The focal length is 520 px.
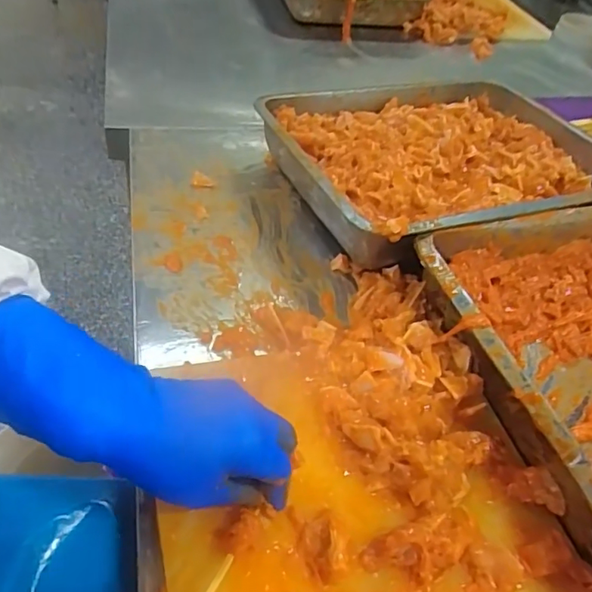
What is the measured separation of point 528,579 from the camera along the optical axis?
0.34m

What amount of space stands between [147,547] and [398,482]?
0.18 metres

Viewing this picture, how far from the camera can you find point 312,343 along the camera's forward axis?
45.5 cm

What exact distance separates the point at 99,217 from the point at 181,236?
1.51m

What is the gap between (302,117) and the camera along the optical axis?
2.156ft

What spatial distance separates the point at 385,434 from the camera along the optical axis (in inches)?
14.96

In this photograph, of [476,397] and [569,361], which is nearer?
[476,397]

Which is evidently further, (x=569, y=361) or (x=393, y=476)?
(x=569, y=361)

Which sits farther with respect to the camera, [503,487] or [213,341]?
[213,341]

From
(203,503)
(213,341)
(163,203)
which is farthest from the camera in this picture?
(163,203)

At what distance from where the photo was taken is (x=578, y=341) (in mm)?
520

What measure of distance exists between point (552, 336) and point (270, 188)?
0.35 meters

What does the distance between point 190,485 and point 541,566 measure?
0.24 meters

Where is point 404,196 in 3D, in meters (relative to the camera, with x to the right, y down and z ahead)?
(0.116, -0.105, 0.573)

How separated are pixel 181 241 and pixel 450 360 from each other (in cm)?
29.4

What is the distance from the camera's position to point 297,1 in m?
1.01

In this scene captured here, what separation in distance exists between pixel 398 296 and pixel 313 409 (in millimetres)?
149

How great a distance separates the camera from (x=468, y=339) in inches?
17.84

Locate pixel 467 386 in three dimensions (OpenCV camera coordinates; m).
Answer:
(0.139, 0.074, 0.424)

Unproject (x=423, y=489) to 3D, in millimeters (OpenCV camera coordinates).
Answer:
(90, 136, 360)

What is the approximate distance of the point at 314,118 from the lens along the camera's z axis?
672 millimetres

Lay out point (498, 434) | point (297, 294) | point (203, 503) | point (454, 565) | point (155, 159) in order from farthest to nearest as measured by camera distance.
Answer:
point (155, 159), point (297, 294), point (498, 434), point (454, 565), point (203, 503)

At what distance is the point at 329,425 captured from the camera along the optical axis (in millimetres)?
398
